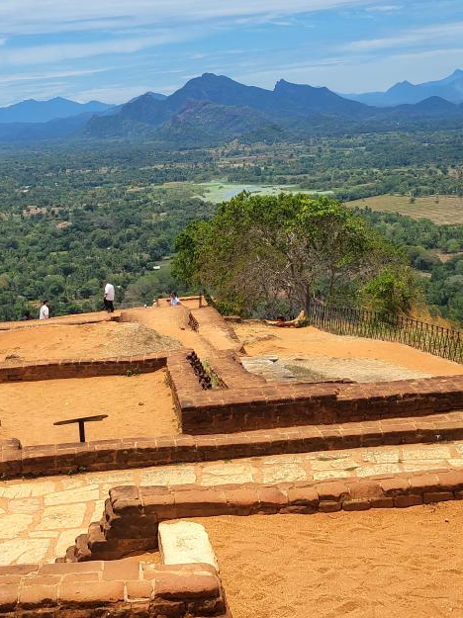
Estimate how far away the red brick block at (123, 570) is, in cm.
413.3
